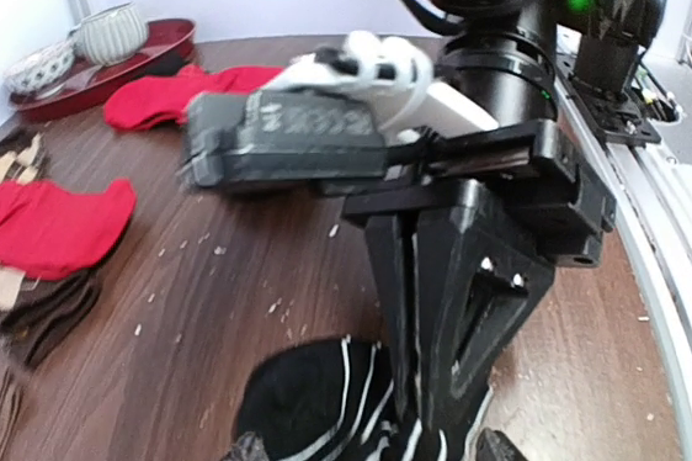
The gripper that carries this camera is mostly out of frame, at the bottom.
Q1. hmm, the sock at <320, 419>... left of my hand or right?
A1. left

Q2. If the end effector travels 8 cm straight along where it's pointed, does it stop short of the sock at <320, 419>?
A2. no

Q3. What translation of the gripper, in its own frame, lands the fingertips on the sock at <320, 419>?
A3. left by 2.0 cm, down by 4.2 cm, forward by 4.5 cm

